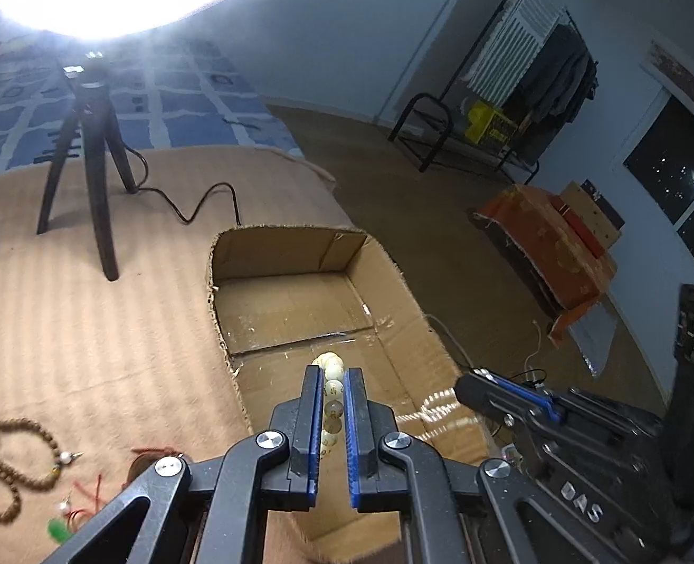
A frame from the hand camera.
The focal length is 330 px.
Is the spot at pixel column 503, row 151 at less than 360 cm from the camera?

yep

Is the spot at pixel column 275, row 392 at less than 10 cm from the camera?

nope

Is the spot at pixel column 395, row 246 at less than 62 cm from the camera?

nope

Is the spot at pixel column 548, row 327 at less than 70 cm from the camera?

nope

Is the spot at pixel column 322, row 57 at less than 60 cm from the camera?

nope

Is the spot at pixel column 589, row 208 at less than 70 cm from the camera?

nope

please estimate depth for the spot at pixel column 549, row 122

178 cm

